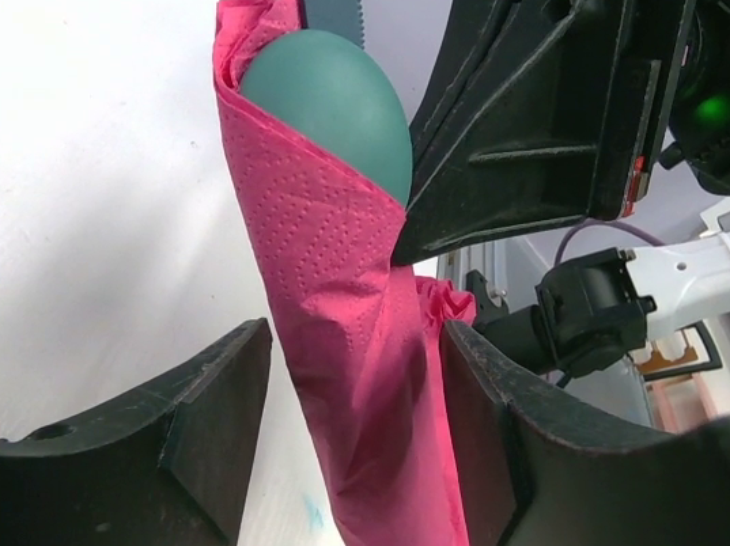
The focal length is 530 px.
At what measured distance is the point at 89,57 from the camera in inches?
11.45

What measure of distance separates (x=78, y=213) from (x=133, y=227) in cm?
2.7

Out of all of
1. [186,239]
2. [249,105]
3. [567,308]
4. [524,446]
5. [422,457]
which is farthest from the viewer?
[567,308]

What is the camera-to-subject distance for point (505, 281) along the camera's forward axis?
625 mm

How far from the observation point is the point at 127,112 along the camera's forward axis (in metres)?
0.296

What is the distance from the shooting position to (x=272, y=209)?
0.099 m

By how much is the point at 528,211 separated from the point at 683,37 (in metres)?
0.068

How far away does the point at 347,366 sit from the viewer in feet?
0.391

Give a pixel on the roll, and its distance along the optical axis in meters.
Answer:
(345, 304), 0.112 meters

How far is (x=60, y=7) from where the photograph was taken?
0.289m

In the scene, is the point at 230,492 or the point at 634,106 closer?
the point at 230,492

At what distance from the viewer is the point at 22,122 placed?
24.4cm

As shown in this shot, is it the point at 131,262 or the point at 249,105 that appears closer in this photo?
the point at 249,105

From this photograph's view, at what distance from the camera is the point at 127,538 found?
0.218 ft

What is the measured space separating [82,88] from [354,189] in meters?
0.244

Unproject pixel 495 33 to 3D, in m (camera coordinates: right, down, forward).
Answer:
(0.037, -0.068, 0.149)

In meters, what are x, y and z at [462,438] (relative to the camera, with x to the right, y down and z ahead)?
(0.021, 0.036, 0.114)

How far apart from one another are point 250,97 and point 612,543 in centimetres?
8.5

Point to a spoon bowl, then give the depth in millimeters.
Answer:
(332, 99), 98 millimeters
